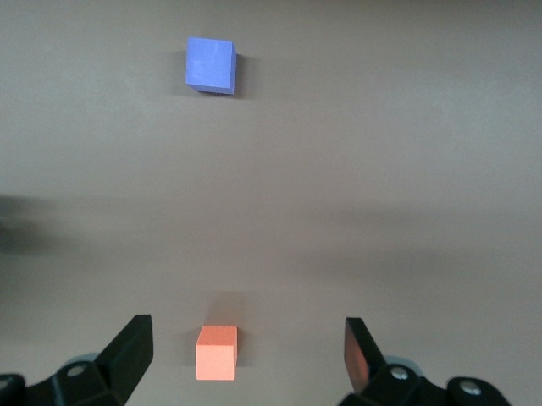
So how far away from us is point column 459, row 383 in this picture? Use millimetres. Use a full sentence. Point column 459, row 383 sits 98 millimetres from the camera.
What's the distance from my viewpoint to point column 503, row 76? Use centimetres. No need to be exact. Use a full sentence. Point column 503, row 76 appears at a camera distance of 50 centimetres.
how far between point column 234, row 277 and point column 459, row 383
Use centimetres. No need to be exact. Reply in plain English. Straight-line distance, point column 234, row 277 to point column 459, row 383: 48 centimetres.
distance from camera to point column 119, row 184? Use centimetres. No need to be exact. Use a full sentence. The distance between the lens and point column 119, row 184 is 52 centimetres.
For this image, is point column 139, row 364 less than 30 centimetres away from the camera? Yes.
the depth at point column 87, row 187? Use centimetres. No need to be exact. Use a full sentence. The depth of point column 87, row 187 is 52 centimetres.
